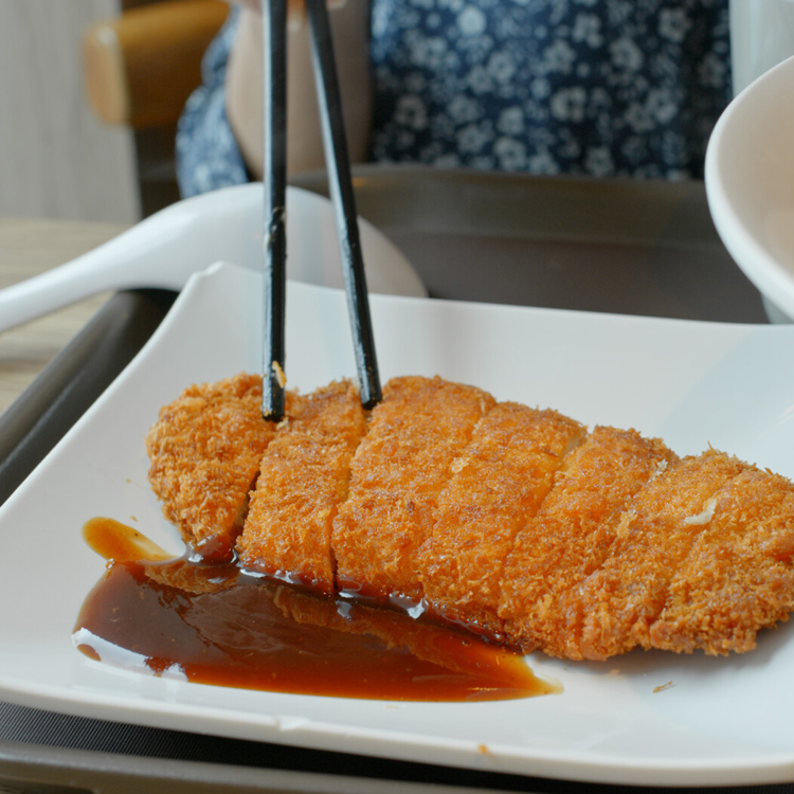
lens-to-sauce pool on plate at (276, 633) distance (centimeters): 33
the sauce pool on plate at (276, 633) longest dimension (centimeters): 13
